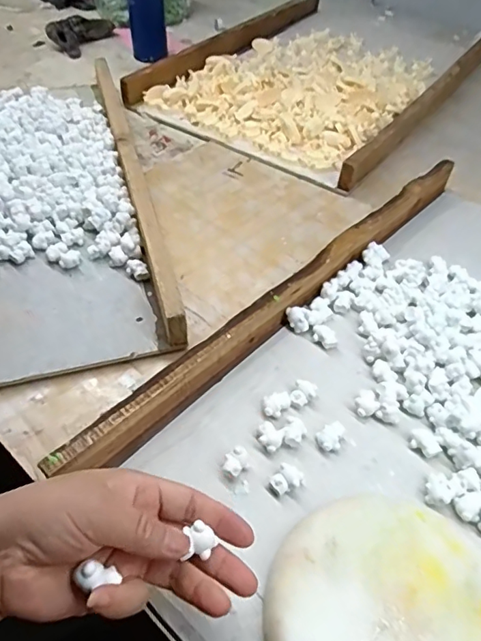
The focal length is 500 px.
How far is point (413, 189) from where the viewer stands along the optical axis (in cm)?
60.0

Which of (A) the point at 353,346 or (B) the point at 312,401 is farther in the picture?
(A) the point at 353,346

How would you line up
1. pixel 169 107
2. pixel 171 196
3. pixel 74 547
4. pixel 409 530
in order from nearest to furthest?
pixel 74 547 → pixel 409 530 → pixel 171 196 → pixel 169 107

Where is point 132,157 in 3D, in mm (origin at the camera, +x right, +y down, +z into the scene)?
(-132, -200, 623)

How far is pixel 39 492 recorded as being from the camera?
0.261 metres

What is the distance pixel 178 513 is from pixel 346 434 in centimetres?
17.7

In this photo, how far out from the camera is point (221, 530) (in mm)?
290

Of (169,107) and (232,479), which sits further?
(169,107)

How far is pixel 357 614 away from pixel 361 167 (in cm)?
52.6

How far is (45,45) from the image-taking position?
971mm

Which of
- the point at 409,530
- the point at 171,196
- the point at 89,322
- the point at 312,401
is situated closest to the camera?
the point at 409,530

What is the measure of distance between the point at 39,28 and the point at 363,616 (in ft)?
3.819

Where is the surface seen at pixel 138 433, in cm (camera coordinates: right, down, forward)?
(-8.2, 9.1, 39.9)

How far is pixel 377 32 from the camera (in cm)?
107.3

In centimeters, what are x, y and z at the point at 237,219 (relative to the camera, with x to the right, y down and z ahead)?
(-0.4, -12.4, 62.3)

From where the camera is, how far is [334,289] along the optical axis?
514 mm

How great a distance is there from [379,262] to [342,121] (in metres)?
0.300

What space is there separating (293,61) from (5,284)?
685 mm

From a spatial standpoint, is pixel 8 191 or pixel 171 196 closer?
pixel 8 191

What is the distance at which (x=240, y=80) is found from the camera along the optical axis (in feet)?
2.653

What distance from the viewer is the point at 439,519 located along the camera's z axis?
356 mm

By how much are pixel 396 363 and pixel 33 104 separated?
629 millimetres

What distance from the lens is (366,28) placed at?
1079 mm
